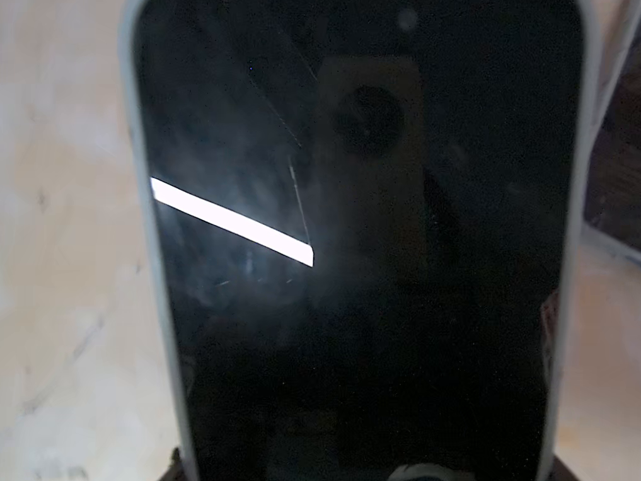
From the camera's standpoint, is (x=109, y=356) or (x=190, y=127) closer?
(x=190, y=127)

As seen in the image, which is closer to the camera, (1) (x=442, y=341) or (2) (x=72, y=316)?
(1) (x=442, y=341)

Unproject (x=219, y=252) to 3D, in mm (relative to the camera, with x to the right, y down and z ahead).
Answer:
(-17, 2, 74)

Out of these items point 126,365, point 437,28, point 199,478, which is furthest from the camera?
point 126,365

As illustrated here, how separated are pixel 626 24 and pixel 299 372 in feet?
0.580

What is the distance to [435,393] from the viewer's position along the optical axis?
75 millimetres

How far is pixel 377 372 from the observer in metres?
0.075

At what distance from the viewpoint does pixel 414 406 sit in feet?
0.248

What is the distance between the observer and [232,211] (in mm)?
72

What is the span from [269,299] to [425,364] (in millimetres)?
30

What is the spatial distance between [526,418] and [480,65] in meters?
0.058

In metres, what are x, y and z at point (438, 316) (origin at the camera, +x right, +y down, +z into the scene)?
(0.021, 0.013, 0.072)

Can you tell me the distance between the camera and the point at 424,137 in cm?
6.6

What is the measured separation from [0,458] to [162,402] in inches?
2.01

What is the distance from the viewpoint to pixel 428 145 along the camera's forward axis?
6.6 centimetres

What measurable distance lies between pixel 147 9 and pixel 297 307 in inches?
1.91

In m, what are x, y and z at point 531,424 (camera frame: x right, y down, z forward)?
(0.039, 0.032, 0.073)

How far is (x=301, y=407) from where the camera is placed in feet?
0.256

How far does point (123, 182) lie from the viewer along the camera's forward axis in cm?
15.4

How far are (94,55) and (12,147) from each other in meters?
0.039

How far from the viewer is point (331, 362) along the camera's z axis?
7.6 centimetres

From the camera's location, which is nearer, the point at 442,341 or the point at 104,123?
the point at 442,341

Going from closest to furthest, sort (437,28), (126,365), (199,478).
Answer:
(437,28) → (199,478) → (126,365)
